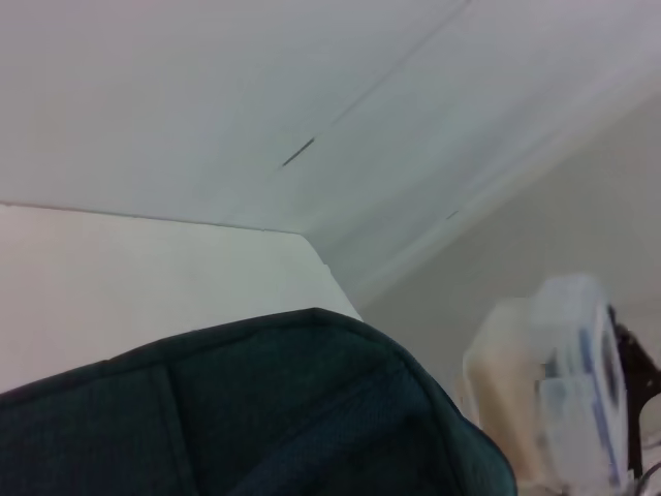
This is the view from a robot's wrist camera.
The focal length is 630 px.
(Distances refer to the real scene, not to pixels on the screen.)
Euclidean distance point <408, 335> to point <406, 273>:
185 mm
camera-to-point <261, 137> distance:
571 mm
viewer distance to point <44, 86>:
374 mm
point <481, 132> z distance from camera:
917 mm
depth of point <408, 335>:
1724 mm
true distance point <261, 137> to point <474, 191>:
767 mm
